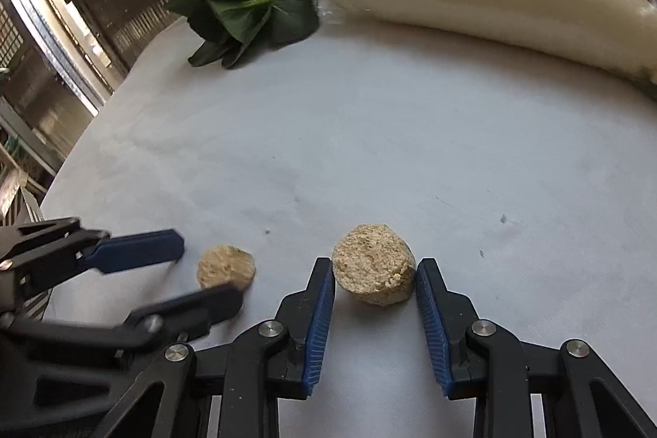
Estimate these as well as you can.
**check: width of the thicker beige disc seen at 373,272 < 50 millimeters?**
yes

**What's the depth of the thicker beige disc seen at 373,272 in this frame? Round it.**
About 11 centimeters from the camera.

